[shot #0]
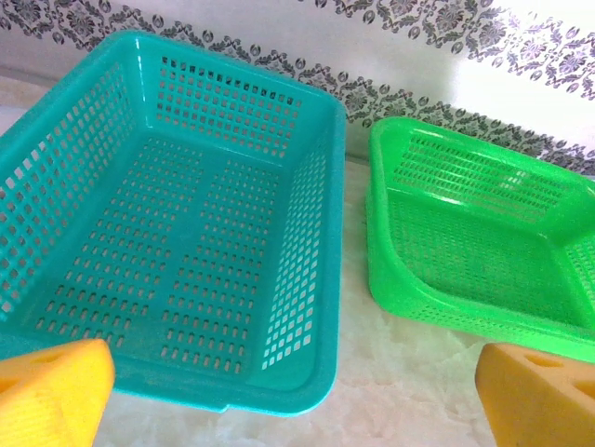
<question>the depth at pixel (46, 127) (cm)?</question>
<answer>28.9 cm</answer>
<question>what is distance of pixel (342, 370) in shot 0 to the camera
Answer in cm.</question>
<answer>33.9 cm</answer>
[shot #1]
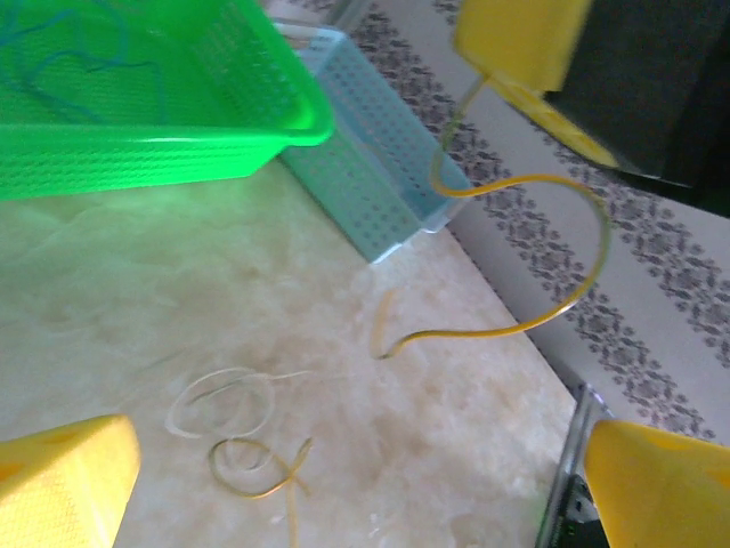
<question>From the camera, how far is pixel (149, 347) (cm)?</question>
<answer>29.5 cm</answer>
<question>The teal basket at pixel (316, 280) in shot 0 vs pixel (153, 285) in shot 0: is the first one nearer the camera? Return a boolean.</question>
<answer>True</answer>
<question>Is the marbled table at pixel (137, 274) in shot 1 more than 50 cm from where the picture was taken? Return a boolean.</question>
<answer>False</answer>
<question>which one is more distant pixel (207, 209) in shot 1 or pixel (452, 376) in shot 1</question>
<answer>Pixel (452, 376) in shot 1</answer>
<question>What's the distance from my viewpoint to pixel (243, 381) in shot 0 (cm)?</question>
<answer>30.3 cm</answer>
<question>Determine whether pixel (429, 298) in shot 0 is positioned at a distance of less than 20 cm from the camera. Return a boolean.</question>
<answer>False</answer>
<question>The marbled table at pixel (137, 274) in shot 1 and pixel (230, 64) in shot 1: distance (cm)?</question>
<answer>26.2 cm</answer>
